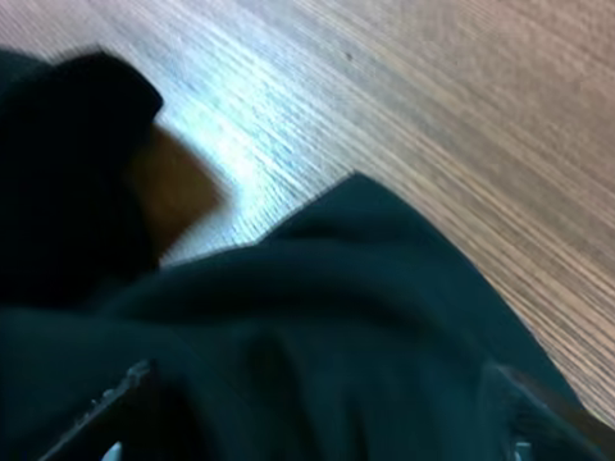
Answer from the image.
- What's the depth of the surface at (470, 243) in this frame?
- 13.7 centimeters.
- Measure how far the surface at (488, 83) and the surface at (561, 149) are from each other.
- 3.6 centimeters.
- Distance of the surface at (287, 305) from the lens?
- 13.6 centimeters.
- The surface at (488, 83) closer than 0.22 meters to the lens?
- Yes.
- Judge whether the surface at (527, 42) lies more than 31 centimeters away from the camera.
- No.
